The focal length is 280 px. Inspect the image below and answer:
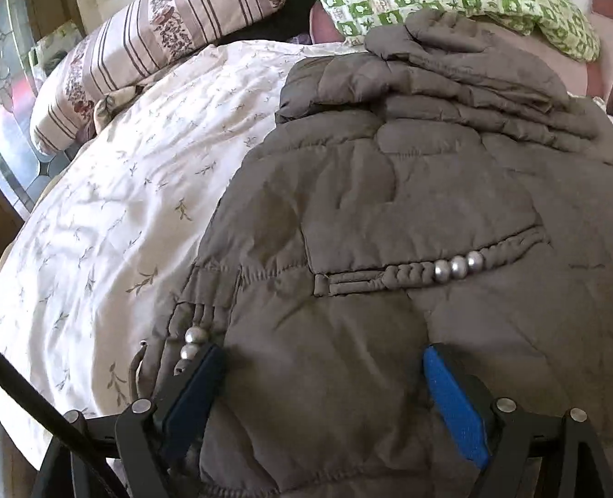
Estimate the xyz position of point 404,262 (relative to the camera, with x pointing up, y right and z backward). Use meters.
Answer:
(-0.006, 0.046, -0.127)

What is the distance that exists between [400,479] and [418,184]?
155 millimetres

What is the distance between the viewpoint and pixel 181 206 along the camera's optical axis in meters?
0.215

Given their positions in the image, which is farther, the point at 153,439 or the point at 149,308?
the point at 149,308

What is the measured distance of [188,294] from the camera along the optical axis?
13.0 centimetres

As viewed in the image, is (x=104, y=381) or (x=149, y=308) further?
(x=149, y=308)

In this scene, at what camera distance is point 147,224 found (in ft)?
0.662

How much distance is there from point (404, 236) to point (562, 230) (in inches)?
4.19

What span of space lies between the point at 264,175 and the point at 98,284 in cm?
14.7

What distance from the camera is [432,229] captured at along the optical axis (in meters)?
0.136

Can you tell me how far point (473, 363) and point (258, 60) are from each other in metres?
0.633

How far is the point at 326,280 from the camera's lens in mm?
127

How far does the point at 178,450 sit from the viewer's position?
0.059 m

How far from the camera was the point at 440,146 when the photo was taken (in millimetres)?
185

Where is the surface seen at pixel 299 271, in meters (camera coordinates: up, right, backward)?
(-0.010, -0.003, -0.131)

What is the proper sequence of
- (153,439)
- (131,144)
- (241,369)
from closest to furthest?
(153,439) < (241,369) < (131,144)

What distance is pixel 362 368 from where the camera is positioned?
96 millimetres
